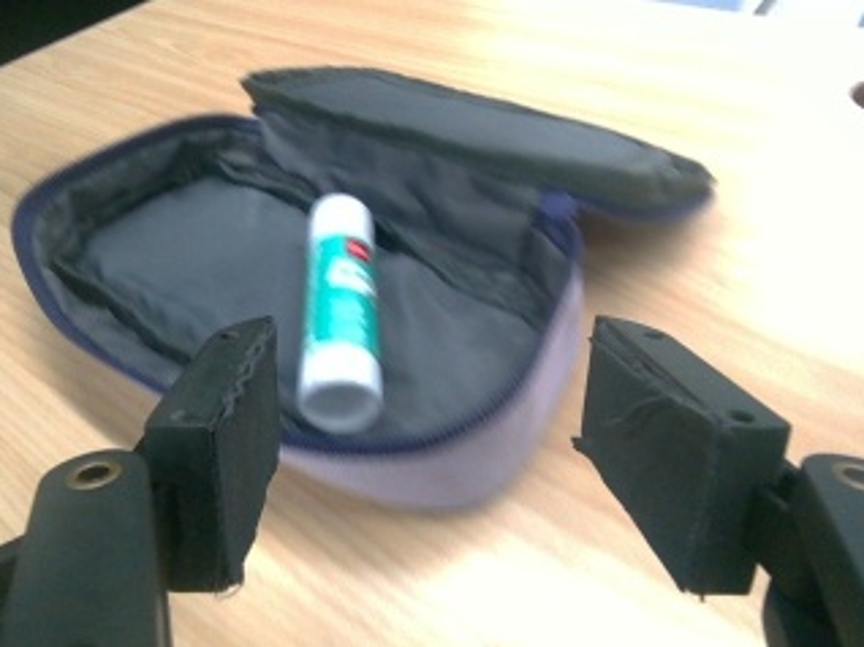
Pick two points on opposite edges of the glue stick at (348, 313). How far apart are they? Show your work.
True span ≈ 2.3 cm
Edge pixels: (305, 313), (376, 313)
Span in the image = 376 - 305 = 71 px
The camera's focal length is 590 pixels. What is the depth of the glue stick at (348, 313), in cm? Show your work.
Depth = focal length × true span / span in the image = 590 × 2.3 / 71 = 19.1 cm
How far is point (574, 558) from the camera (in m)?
0.164
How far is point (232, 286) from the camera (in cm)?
24.2
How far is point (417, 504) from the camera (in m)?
0.175
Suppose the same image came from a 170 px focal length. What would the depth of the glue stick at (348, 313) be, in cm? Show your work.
Depth = focal length × true span / span in the image = 170 × 2.3 / 71 = 5.5 cm
